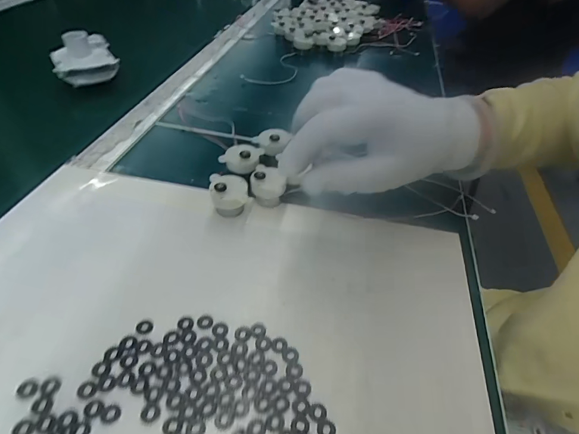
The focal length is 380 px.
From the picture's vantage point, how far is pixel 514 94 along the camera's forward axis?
0.333 meters

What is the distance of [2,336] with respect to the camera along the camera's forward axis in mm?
253

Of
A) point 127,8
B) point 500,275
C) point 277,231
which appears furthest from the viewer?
point 127,8

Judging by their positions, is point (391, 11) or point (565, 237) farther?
point (391, 11)

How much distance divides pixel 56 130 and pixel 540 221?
0.924 m

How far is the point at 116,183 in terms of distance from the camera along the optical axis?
36.3 cm

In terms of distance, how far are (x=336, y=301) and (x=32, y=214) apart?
260mm

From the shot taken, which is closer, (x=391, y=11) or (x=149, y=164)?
(x=149, y=164)

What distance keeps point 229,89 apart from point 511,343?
0.434 meters

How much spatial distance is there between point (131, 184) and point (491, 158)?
1.057 ft

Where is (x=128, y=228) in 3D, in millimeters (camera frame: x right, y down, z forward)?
(-133, 9, 322)

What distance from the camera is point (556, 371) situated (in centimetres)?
21.5

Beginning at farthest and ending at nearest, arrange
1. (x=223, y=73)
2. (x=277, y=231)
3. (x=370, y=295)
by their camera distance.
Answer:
(x=223, y=73), (x=277, y=231), (x=370, y=295)

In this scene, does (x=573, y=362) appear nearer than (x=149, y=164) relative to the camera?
Yes

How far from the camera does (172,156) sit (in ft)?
1.315

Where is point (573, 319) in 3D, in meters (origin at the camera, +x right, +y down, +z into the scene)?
(0.168, 0.060, 0.216)

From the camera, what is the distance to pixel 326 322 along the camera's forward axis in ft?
0.866

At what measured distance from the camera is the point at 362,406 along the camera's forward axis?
22.5 centimetres

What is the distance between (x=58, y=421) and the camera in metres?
0.219

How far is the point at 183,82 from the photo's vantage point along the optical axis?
519 millimetres

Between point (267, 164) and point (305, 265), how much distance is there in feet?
0.356

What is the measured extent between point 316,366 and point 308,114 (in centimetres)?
16.9

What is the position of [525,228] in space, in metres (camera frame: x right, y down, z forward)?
(0.280, 0.014, 0.430)
